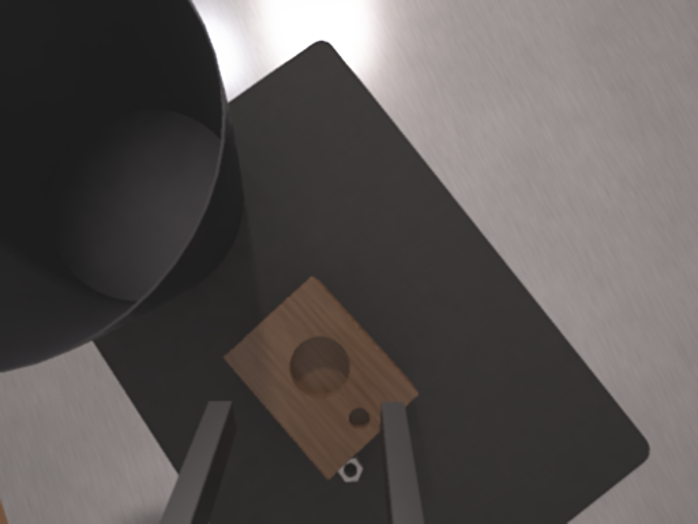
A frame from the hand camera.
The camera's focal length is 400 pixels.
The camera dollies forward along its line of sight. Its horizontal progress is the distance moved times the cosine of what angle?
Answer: about 84 degrees
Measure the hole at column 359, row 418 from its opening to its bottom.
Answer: about 0.011m
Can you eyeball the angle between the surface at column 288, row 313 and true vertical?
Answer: about 90 degrees
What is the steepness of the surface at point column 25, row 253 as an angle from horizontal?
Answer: about 76 degrees
